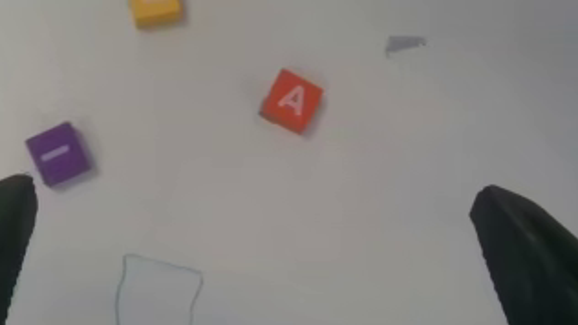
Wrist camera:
required jaw opening for the purple block: 0.029 meters
range to the purple block: 0.359 meters
